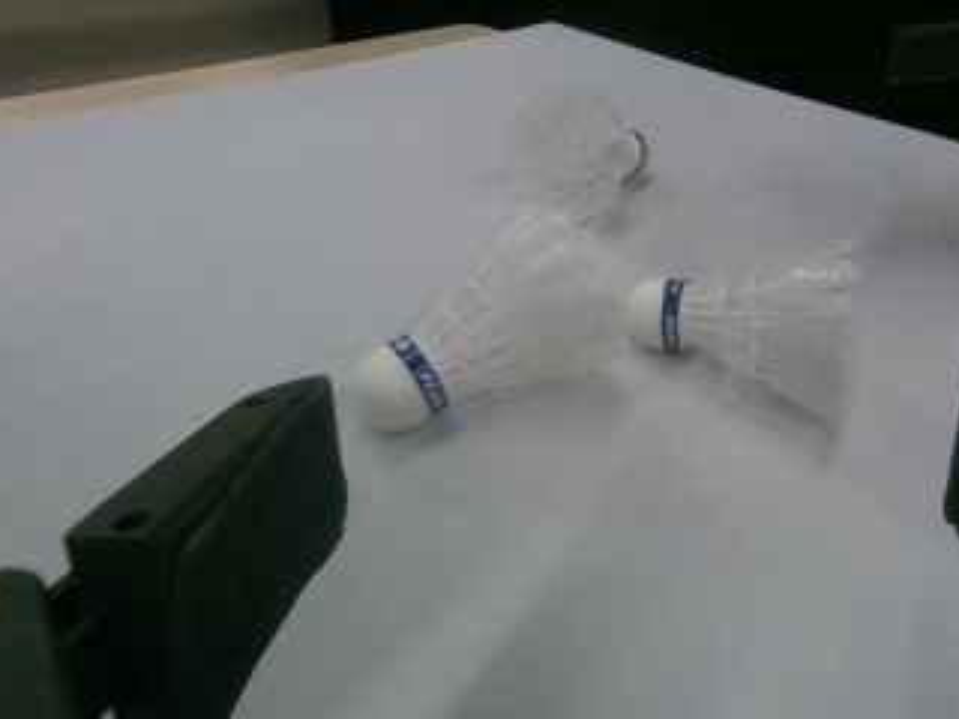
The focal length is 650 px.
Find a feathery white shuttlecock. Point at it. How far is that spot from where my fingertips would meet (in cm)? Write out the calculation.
Where the fingertips would meet: pixel (631, 402), depth ~ 11.4 cm
Feathery white shuttlecock: pixel (576, 151), depth ~ 33.0 cm
Ahead = object depth - fingertip depth = 33.0 - 11.4 = 21.6 cm
Right of the fingertips ~ -0.9 cm
Down from the fingertips ~ -11.3 cm
Straight-line distance = sqrt(ahead**2 + right**2 + down**2) = sqrt(21.6**2 + (-0.9)**2 + (-11.3)**2) = 24.4 cm
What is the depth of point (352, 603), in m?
0.157
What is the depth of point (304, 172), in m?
0.325
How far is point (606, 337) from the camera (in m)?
0.200
